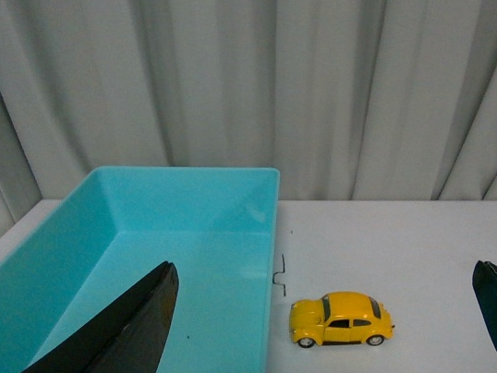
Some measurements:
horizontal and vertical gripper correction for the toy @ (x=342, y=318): right: 0.045 m / down: 0.219 m
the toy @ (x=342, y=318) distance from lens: 0.357 m
